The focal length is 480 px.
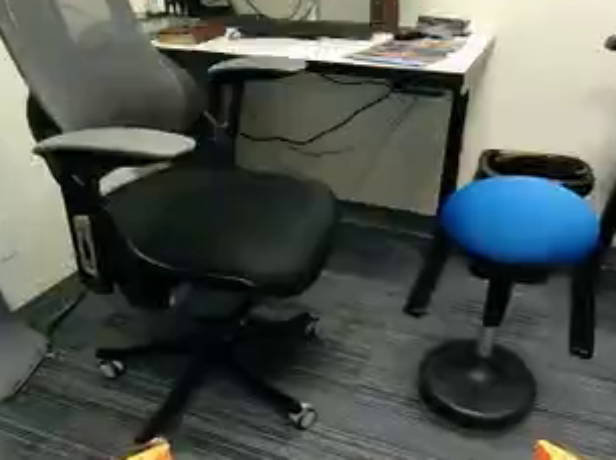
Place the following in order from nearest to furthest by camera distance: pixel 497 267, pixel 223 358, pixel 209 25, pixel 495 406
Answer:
1. pixel 497 267
2. pixel 495 406
3. pixel 223 358
4. pixel 209 25

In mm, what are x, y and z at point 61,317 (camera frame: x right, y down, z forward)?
(-830, 299, 1645)

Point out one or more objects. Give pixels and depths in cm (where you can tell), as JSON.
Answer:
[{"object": "grey mesh-backed office chair", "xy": [223, 228]}, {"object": "blue-topped stool", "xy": [522, 218], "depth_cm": 93.5}]

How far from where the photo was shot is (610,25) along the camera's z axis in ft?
5.323

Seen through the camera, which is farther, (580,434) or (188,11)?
(188,11)

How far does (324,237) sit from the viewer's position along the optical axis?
106.2cm

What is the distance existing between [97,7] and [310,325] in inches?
36.68

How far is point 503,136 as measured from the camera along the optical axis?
1.883m

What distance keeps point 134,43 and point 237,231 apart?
0.439m

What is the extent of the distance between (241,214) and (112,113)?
29.7 cm

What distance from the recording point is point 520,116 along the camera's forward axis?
183.7 centimetres

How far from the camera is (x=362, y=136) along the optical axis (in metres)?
2.086

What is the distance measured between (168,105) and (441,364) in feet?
3.009

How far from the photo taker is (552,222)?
36.41 inches

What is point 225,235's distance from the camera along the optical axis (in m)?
1.005

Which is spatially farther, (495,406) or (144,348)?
(144,348)

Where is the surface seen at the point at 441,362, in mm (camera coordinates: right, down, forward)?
(371, 361, 1275)

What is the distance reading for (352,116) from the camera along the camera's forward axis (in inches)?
81.50
